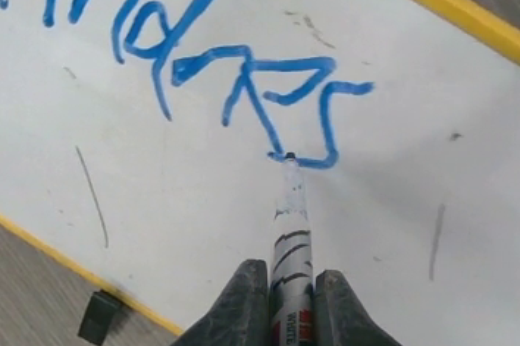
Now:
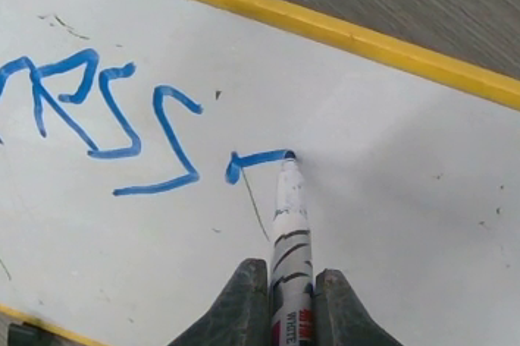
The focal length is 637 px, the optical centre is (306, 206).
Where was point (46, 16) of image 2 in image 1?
[294, 14]
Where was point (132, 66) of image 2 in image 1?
[370, 86]
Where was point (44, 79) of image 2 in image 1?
[257, 73]
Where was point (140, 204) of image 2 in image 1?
hidden
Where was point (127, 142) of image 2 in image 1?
[321, 155]
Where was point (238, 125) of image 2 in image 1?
[460, 168]
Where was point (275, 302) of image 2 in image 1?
on the gripper
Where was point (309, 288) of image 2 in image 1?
on the gripper
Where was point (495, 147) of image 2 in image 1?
out of view
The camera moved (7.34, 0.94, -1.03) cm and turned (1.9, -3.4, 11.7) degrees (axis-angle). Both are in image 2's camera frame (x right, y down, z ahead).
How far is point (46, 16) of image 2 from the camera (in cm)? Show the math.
Same point in image 1: (294, 14)
Lens distortion: small
Without the rotation = (294, 14) rotated by (-1.9, 3.4, -11.7) degrees = (295, 39)
Disparity in x = 295 − 46 = 249 px
Pixels from centre = 295 − 306 = -11 px
Depth = (focal length × move right − pixels from centre × move ahead) ÷ disparity = (637 × 7.34 − (-11) × (-1.03)) ÷ 249 = (4675.58 − 11.33) ÷ 249 = 4664.25 ÷ 249 = 18.7 cm
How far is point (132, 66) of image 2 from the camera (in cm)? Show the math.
Same point in image 1: (370, 86)
Lens distortion: small
Without the rotation = (370, 86) rotated by (-1.9, 3.4, -11.7) degrees = (384, 93)
Disparity in x = 384 − 132 = 252 px
Pixels from centre = 384 − 306 = 78 px
Depth = (focal length × move right − pixels from centre × move ahead) ÷ disparity = (637 × 7.34 − 78 × (-1.03)) ÷ 252 = (4675.58 − (-80.34)) ÷ 252 = 4755.92 ÷ 252 = 18.9 cm
